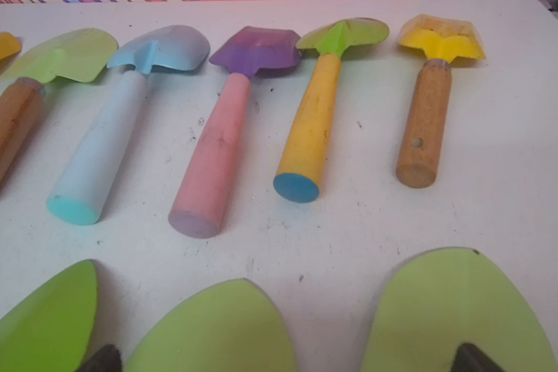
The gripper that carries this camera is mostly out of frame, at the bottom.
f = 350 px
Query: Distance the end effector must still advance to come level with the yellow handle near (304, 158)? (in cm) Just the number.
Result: 10.3
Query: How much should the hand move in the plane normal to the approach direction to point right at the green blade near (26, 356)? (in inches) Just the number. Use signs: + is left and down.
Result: [3.8, 1.1]
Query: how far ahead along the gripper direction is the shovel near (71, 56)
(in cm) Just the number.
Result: 21.1
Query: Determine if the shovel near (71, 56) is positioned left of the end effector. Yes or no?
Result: yes
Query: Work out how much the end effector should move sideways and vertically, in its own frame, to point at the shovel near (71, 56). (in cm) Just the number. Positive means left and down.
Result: [16.6, -3.8]
